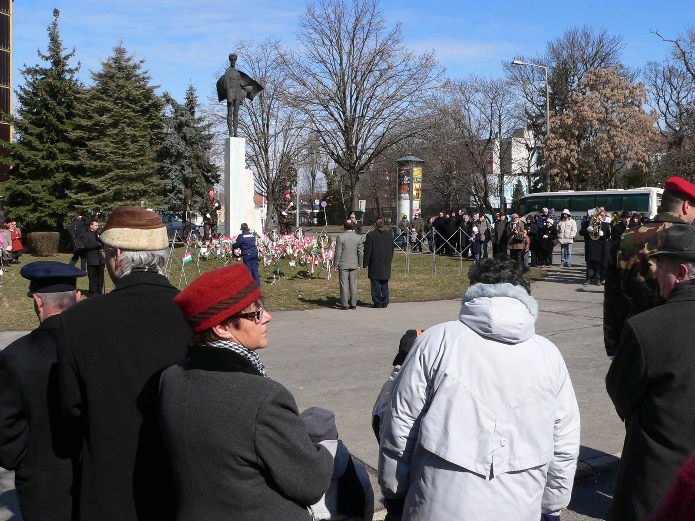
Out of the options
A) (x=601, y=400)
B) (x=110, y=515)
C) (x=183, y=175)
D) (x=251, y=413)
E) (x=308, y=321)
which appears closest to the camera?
(x=251, y=413)

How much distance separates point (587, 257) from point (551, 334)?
776 cm

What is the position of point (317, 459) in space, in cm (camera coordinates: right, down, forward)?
(-9, 63, 199)

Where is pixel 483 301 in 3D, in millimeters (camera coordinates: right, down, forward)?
(551, 166, 2523)

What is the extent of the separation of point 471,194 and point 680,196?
146ft

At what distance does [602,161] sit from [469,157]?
9910 millimetres

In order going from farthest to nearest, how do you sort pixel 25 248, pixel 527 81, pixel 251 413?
pixel 527 81 → pixel 25 248 → pixel 251 413

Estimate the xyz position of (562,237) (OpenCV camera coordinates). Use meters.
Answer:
(7.37, -0.80, 21.38)

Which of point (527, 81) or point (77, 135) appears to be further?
point (527, 81)

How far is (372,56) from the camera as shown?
28.6m

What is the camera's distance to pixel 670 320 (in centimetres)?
243

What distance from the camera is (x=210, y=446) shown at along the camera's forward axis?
1.87 m

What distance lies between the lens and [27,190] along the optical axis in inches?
1214

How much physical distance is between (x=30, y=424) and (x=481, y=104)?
49.0 metres

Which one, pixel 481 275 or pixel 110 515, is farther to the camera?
pixel 481 275

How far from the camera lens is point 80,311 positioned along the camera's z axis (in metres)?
2.30

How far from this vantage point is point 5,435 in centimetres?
245

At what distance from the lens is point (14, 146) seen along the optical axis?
30906 millimetres

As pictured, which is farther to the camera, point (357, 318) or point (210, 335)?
point (357, 318)

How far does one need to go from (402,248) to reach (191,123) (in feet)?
64.4

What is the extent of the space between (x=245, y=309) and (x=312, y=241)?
16.3 meters

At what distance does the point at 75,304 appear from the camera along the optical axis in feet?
7.78

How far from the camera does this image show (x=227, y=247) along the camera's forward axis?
63.9 ft
